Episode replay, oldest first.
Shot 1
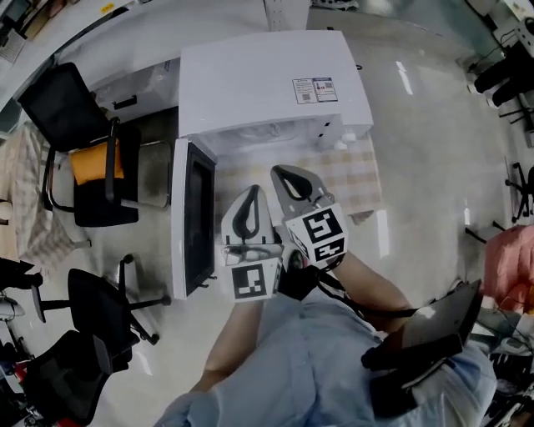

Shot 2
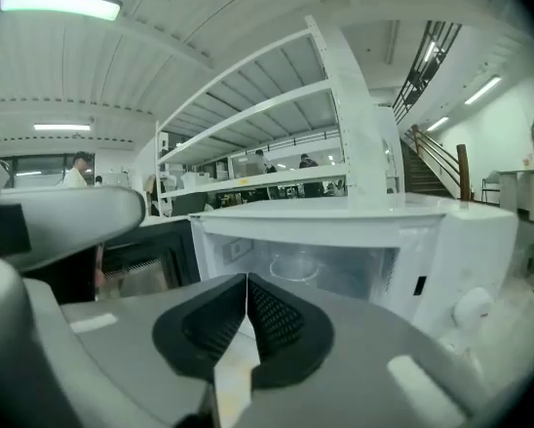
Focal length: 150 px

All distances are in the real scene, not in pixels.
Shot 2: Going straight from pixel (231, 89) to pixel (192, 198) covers 3.2 feet.
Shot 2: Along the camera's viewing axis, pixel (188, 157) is 5.0 feet out.
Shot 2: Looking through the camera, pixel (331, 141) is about 16.7 feet away.
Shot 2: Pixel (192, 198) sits 2.9 feet from the camera.
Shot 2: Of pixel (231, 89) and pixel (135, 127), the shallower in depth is pixel (231, 89).
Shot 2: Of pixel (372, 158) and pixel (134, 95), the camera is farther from pixel (134, 95).
